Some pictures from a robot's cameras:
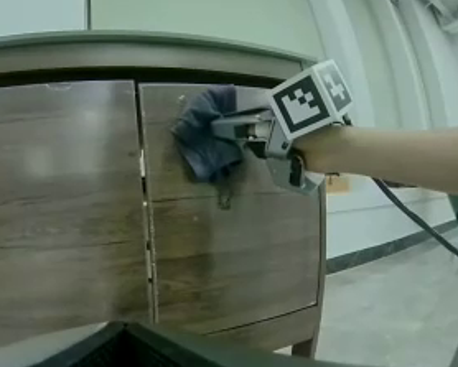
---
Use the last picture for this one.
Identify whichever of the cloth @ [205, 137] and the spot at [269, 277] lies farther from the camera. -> Probably the spot at [269, 277].
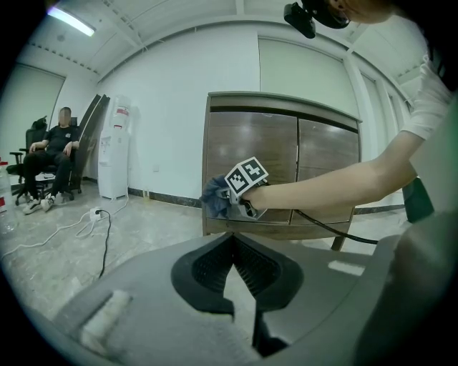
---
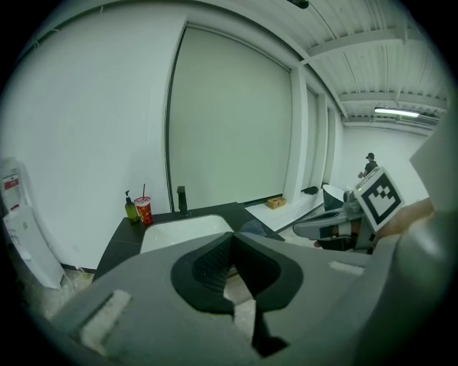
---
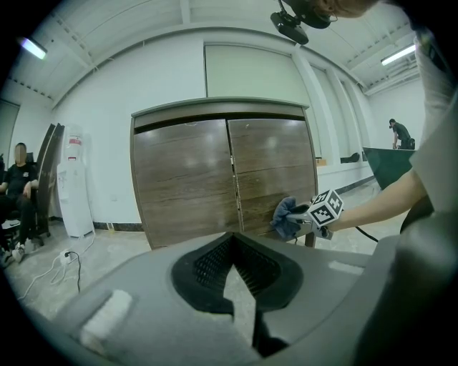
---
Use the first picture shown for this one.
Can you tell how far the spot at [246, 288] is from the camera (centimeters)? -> 45.2 cm, roughly.
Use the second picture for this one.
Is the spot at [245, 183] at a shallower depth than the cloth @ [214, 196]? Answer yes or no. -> yes
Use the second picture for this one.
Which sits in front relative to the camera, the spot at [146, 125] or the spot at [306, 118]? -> The spot at [306, 118] is nearer the lens.
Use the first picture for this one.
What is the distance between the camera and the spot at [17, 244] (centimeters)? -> Looks like 26.0 cm.
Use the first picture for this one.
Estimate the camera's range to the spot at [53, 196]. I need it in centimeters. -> That's 29.6 cm.
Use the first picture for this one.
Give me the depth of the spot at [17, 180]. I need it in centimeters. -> About 26.7 cm from the camera.
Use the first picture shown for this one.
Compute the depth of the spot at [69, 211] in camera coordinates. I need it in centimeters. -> It's 30.8 cm away.
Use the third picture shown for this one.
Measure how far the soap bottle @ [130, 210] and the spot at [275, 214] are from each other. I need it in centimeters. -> 138.4 cm
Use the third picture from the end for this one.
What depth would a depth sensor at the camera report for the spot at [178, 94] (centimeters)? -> 91.0 cm from the camera.
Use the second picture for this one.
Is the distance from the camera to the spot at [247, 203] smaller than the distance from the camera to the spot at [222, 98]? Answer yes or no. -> yes
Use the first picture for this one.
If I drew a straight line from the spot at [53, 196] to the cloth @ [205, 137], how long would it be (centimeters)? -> My estimate is 25.6 cm.
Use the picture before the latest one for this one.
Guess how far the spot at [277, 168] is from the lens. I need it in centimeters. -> The camera is 137.1 cm from the spot at [277, 168].
